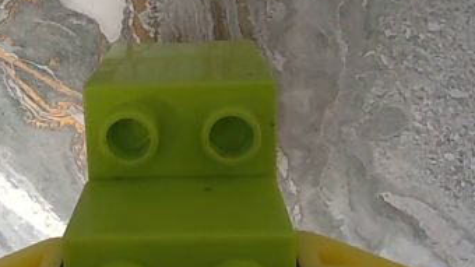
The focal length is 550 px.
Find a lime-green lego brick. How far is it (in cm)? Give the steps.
Position in the image: (173, 109)
Edges: (85, 111), (275, 107)
Apparent size = sqrt((275 - 85)^2 + (111 - 107)^2) = 190 px
Actual size: about 3.1 cm
Distance from the camera = focal length * actual size / apparent size = 550 * 3.1 / 190 = 9.0 cm
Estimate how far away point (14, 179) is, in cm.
17.7
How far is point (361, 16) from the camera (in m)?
0.166
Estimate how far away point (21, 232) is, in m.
0.180
